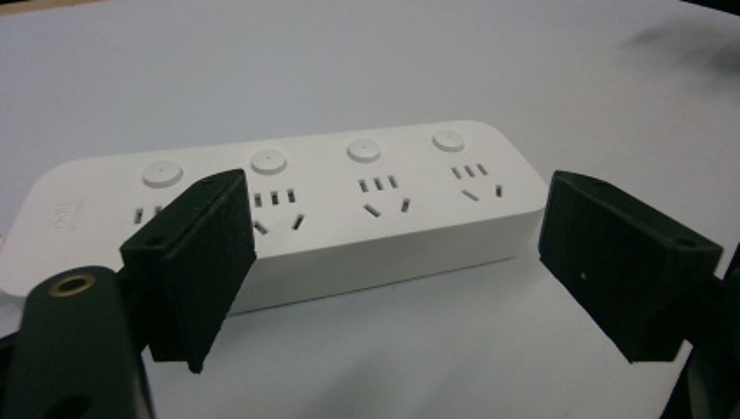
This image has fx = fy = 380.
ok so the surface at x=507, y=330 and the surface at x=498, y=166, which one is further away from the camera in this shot The surface at x=498, y=166 is the more distant one.
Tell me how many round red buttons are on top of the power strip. The round buttons on the power strip are white, not red, and there are four of them.
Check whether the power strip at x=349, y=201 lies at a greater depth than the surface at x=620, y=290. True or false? True
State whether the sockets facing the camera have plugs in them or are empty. Empty
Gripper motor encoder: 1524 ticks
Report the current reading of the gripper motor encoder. The gripper motor encoder reads 1524 ticks.
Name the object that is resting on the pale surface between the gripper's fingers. A power strip
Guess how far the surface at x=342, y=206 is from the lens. The camera is 14.5 centimeters from the surface at x=342, y=206.
